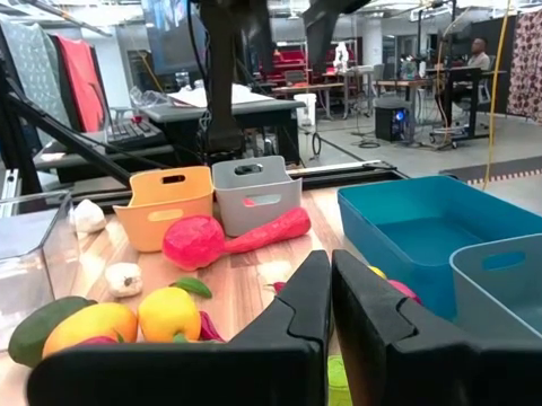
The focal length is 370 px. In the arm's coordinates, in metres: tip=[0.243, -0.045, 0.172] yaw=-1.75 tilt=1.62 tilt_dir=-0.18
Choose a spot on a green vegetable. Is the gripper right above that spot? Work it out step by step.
Green vegetable: at (31, 334)
Where the gripper would land: below the picture
Gap right in the picture ~ -0.246 m
Gap up in the picture ~ 0.163 m
Picture right, in the arm's axes = (cos(yaw), sin(yaw)) = (cos(-1.75), sin(-1.75)) = (-0.178, -0.984)
Picture up, in the arm's axes = (-sin(yaw), cos(yaw)) = (0.984, -0.178)
Move = gap right * picture right + gap up * picture up = -0.246 * (-0.178, -0.984) + 0.163 * (0.984, -0.178) = (0.204, 0.213) m
Target = tip + move = (0.243, -0.045) + (0.204, 0.213) = (0.447, 0.168) m
Length of the move = sqrt(0.204**2 + 0.213**2) = 0.295 m
Lined up (within 0.02 m)? 0.295 >= 0.02, so no
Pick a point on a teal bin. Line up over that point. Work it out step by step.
Teal bin: at (534, 294)
Where the gripper would land: below the picture
Gap right in the picture ~ 0.214 m
Gap up in the picture ~ 0.218 m
Picture right, in the arm's axes = (cos(yaw), sin(yaw)) = (cos(-1.75), sin(-1.75)) = (-0.178, -0.984)
Picture up, in the arm's axes = (-sin(yaw), cos(yaw)) = (0.984, -0.178)
Move = gap right * picture right + gap up * picture up = 0.214 * (-0.178, -0.984) + 0.218 * (0.984, -0.178) = (0.176, -0.249) m
Target = tip + move = (0.243, -0.045) + (0.176, -0.249) = (0.419, -0.294) m
Length of the move = sqrt(0.176**2 + (-0.249)**2) = 0.305 m
Lined up before the move (within 0.02 m)? 0.305 >= 0.02, so no
